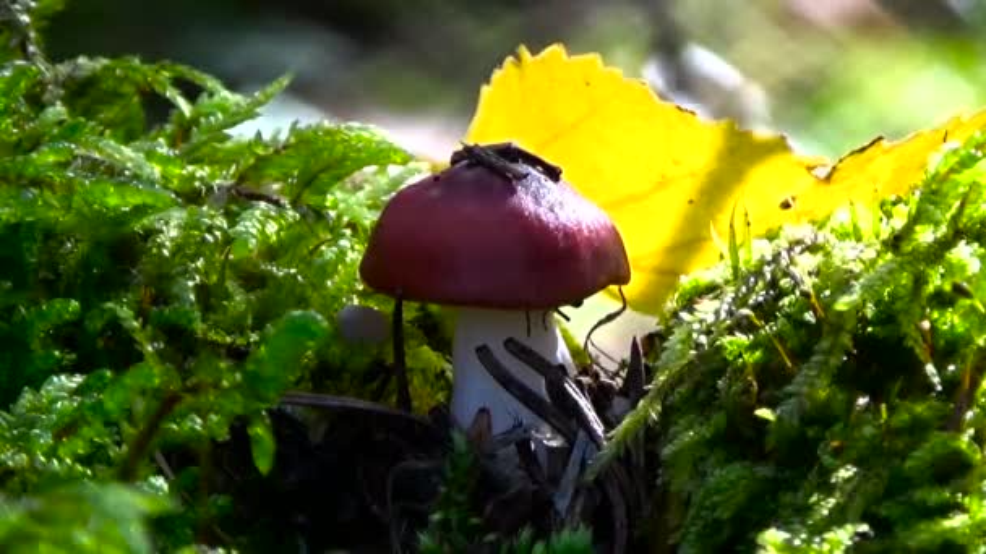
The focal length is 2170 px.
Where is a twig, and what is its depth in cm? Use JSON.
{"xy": [352, 407], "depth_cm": 33.4}
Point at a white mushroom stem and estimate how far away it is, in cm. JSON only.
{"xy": [482, 383], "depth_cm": 34.6}
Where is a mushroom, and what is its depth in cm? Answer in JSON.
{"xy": [497, 264], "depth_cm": 32.5}
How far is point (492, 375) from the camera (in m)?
0.338
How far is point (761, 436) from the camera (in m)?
0.309
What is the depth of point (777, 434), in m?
0.301
